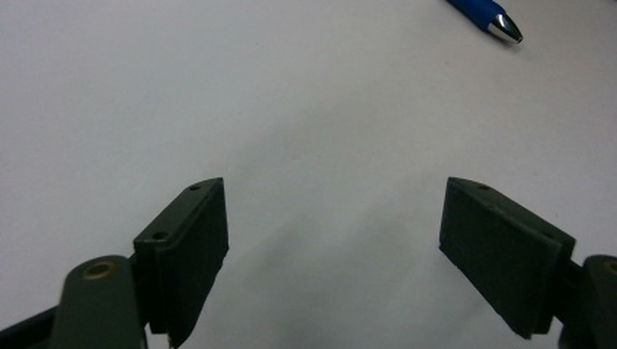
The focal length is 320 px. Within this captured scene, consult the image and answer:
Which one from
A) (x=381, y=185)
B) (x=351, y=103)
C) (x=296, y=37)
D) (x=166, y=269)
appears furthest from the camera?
(x=296, y=37)

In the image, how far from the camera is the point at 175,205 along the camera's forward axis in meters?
0.079

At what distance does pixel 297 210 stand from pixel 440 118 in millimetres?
77

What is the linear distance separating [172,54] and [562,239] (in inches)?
7.67

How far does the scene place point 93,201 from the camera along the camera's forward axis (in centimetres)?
14.4

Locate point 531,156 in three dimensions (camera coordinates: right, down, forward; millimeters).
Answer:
(94, -8, 131)

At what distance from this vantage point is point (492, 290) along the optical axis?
77 mm

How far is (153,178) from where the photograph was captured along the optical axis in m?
0.146

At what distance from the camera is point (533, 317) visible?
66mm

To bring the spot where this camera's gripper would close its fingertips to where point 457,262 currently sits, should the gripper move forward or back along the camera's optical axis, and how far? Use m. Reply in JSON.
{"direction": "back", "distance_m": 0.021}

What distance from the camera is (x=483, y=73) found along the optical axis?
6.03 inches

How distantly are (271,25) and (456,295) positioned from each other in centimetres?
16.7

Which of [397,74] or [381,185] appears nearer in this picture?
[381,185]

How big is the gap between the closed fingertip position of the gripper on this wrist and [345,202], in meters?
0.018

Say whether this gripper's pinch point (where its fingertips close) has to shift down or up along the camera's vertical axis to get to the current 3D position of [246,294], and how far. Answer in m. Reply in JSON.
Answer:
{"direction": "down", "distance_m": 0.038}

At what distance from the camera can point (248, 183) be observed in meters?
0.139

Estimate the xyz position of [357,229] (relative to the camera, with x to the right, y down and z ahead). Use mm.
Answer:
(19, 21, 125)

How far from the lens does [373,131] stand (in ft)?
0.474

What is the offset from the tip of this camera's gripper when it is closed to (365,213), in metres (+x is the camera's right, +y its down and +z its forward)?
(0.014, 0.008, 0.014)

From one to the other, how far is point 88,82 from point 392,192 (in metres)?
0.178

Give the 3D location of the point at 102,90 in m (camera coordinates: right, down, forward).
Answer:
(-0.115, -0.047, 0.175)

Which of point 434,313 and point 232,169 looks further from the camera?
point 232,169

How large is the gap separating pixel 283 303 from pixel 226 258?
2.9 centimetres

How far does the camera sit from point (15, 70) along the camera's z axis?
0.621ft

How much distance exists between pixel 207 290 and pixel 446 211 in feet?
0.231

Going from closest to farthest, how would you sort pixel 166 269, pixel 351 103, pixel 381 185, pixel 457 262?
1. pixel 166 269
2. pixel 457 262
3. pixel 381 185
4. pixel 351 103

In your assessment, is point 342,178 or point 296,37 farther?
point 296,37
